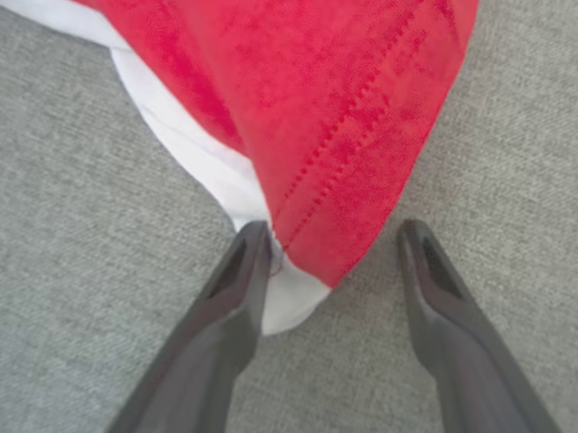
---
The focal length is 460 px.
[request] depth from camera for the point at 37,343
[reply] About 105 millimeters
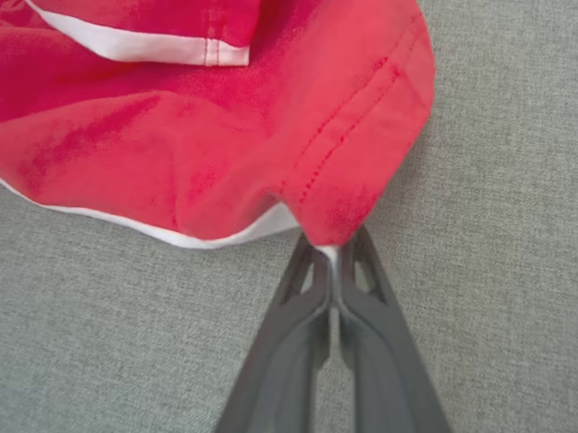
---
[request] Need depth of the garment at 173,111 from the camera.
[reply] About 173 millimeters
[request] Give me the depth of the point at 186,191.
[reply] About 156 millimeters
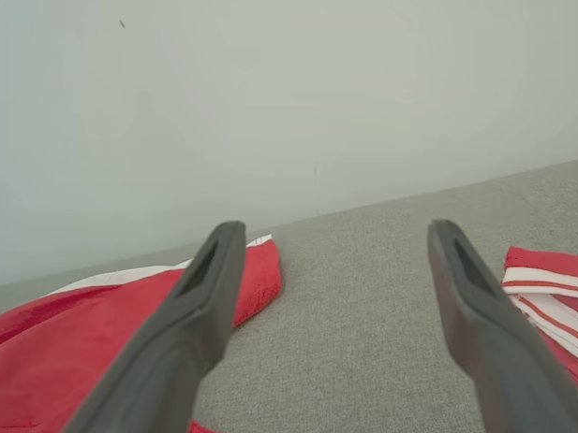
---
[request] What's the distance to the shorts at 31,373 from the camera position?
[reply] About 358 millimeters
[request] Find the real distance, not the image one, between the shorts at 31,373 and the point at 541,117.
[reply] About 606 millimeters
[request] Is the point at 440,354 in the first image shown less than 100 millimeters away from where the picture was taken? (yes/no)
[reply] Yes
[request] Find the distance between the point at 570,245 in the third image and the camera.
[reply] About 334 millimeters
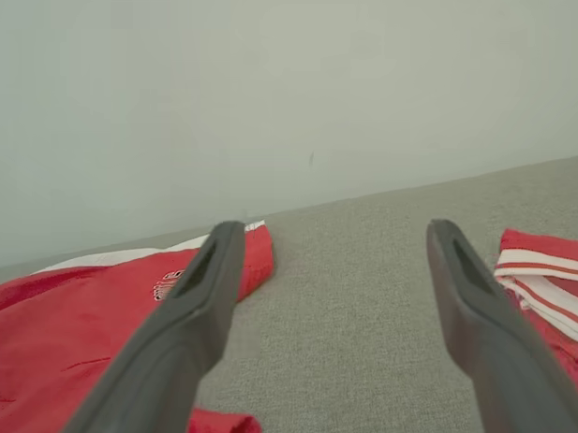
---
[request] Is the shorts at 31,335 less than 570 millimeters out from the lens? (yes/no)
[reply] Yes
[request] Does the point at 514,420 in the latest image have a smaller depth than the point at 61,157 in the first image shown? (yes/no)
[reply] Yes
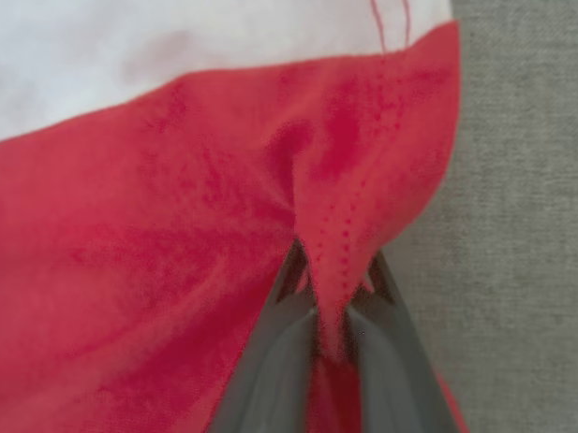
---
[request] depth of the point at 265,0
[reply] About 102 millimeters
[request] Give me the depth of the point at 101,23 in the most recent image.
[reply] About 110 millimeters
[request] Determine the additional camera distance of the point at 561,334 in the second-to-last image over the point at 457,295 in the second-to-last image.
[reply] About 157 millimeters
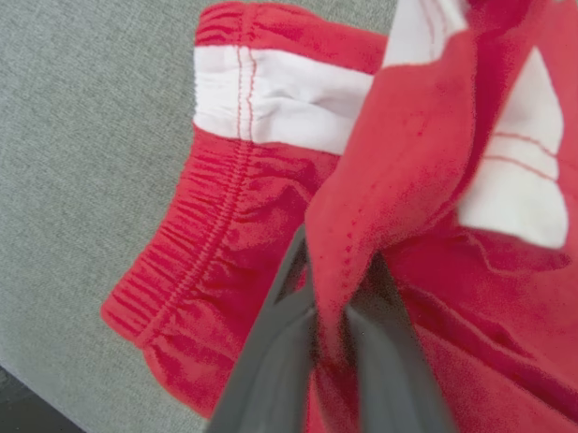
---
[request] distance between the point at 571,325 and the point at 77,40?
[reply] About 207 millimeters
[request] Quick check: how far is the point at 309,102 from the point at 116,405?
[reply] About 158 millimeters
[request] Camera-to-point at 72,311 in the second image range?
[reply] About 172 millimeters
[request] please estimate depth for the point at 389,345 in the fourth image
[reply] About 284 millimeters
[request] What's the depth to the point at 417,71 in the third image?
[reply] About 561 millimeters
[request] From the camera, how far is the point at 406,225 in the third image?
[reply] About 425 millimeters
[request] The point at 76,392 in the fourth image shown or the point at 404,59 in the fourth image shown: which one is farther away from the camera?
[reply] The point at 404,59 in the fourth image shown
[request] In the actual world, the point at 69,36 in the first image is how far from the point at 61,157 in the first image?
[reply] About 30 millimeters
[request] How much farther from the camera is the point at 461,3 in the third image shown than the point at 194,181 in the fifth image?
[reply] 406 millimeters
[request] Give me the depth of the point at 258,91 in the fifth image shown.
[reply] About 104 millimeters
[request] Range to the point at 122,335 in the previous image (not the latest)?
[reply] About 118 millimeters
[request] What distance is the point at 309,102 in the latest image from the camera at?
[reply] About 123 millimeters
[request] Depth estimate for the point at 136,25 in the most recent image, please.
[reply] About 188 millimeters
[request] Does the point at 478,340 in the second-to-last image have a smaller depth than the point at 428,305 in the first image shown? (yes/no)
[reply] No
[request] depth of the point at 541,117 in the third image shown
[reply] About 568 millimeters
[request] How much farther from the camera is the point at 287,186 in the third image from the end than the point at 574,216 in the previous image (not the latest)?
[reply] 565 millimeters
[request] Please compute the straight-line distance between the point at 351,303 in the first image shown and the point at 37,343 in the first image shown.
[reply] About 67 millimeters
